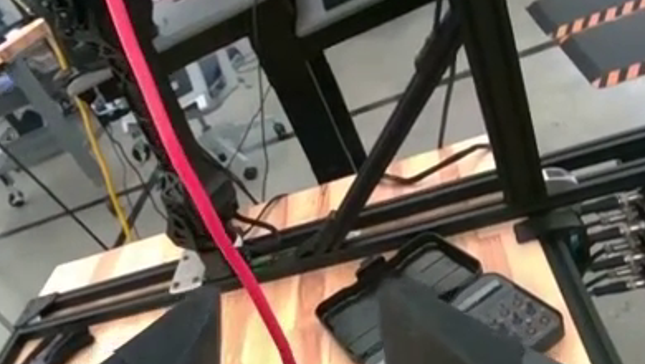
> Distance from the spot at pixel (315, 143) to the spot at pixel (369, 37)?
(A) 8 feet (B) 17 feet (C) 4 feet
(A)
> From the camera, how far is the spot at pixel (186, 224)?
(A) 2 feet (B) 11 feet (C) 4 feet (D) 6 feet
(A)
> So how far away from us is the spot at pixel (105, 237) in this picture?
(A) 15 feet (B) 25 feet (C) 9 feet
(C)
> Does the gap between the lens and the spot at pixel (315, 143) exceed 6 feet?
(A) Yes (B) No
(B)
> Tell me which of the spot at pixel (369, 37) and the spot at pixel (574, 293) is more distant from the lens.
(A) the spot at pixel (369, 37) (B) the spot at pixel (574, 293)
(A)
> Estimate the distance between the camera and the spot at pixel (280, 126).
(A) 3 feet (B) 4 feet (C) 9 feet (D) 6 feet
(C)
